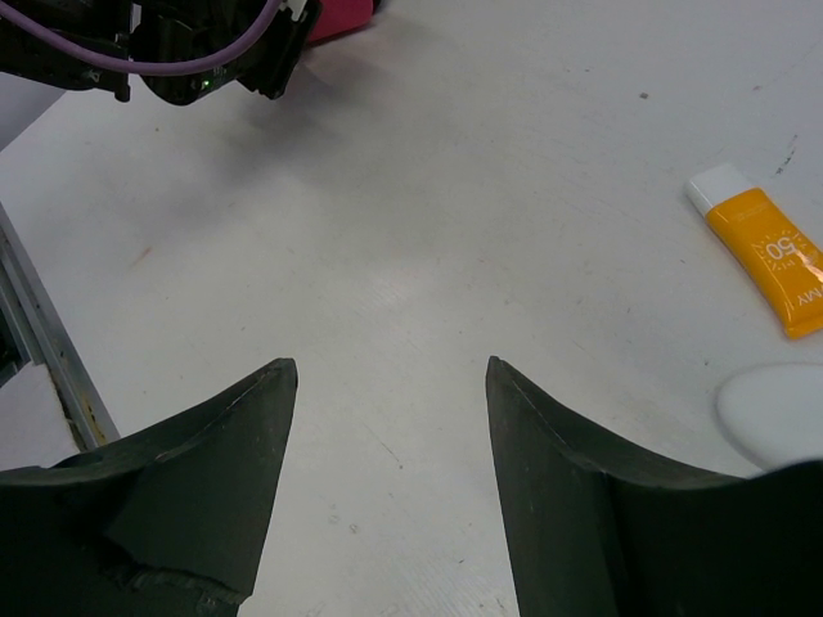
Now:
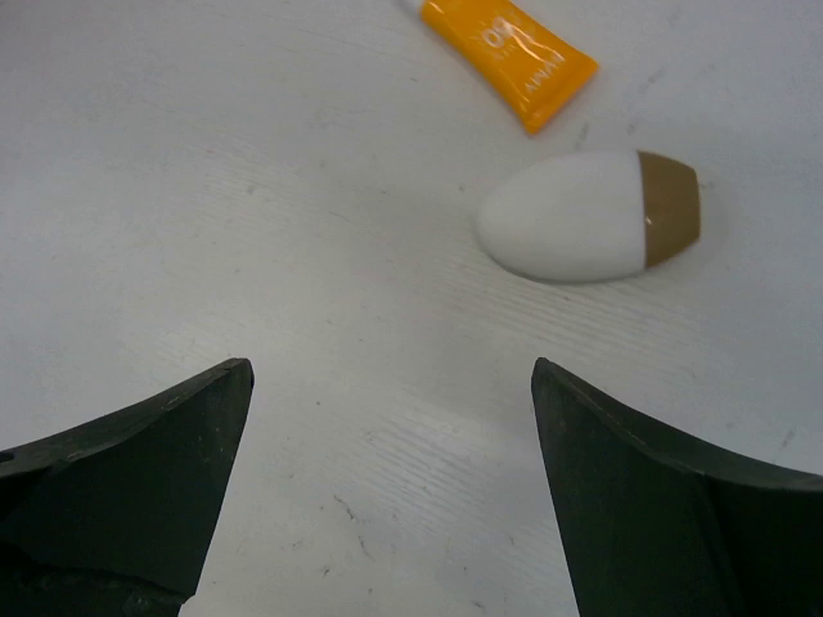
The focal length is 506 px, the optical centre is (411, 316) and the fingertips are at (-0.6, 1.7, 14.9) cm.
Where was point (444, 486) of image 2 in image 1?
out of view
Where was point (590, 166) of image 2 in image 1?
out of view
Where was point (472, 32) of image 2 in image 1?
[755, 242]
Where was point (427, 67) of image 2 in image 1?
[698, 255]
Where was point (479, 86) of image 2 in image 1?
[744, 284]
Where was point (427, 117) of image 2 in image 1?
[687, 294]
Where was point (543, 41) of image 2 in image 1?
out of view
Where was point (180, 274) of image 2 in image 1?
[421, 347]
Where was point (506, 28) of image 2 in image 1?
[790, 247]
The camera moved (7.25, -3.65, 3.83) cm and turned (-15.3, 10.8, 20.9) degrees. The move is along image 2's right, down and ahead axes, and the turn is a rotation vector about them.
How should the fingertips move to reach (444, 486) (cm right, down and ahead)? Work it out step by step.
In image 1: out of view, so can't triangulate
Depth by eye ≈ 25.9 cm
Right of the camera = (x - centre x) · depth / focal length = (444 - 411) · 25.9 / 506 = 1.7 cm
Down from the camera = (y - centre y) · depth / focal length = (486 - 316) · 25.9 / 506 = 8.7 cm
Offset = (right, down, depth) - fingertips = (1.7, 8.7, 25.9) - (-0.6, 1.7, 14.9) = (2.3, 7.0, 11.0) cm
Is that point where the fingertips would close? no
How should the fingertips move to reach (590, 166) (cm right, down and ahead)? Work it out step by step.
In image 1: out of view, so can't triangulate
Depth by eye ≈ 23.1 cm
Right of the camera = (x - centre x) · depth / focal length = (590 - 411) · 23.1 / 506 = 8.2 cm
Down from the camera = (y - centre y) · depth / focal length = (166 - 316) · 23.1 / 506 = -6.8 cm
Offset = (right, down, depth) - fingertips = (8.2, -6.8, 23.1) - (-0.6, 1.7, 14.9) = (8.8, -8.5, 8.2) cm
Is that point where the fingertips would close? no
